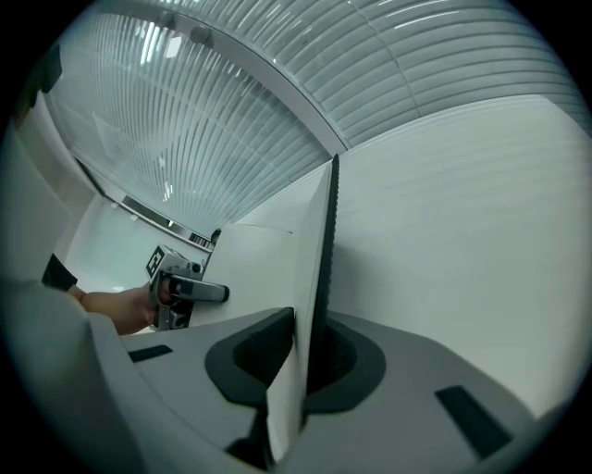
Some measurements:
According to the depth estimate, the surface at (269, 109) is 221 mm from the camera.
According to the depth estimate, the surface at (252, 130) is 264 mm from the camera.
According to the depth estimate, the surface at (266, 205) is 406 mm from the camera.
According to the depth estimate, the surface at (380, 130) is 209 mm from the camera.
